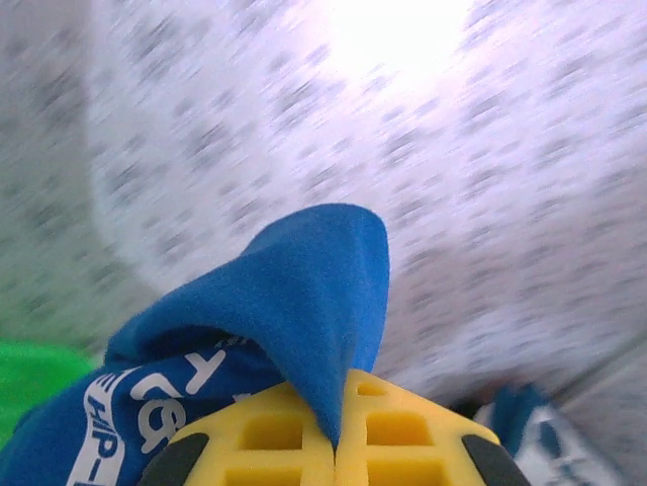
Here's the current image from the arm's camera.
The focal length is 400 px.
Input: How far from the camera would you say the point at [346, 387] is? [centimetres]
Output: 8.0 cm
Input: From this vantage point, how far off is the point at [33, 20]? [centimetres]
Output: 27.1 cm
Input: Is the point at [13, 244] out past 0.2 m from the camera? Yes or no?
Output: Yes
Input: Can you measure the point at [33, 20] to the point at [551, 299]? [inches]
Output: 28.5 in
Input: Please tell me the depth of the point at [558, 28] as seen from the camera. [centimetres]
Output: 34.8 cm
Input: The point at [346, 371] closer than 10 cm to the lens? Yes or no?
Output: Yes
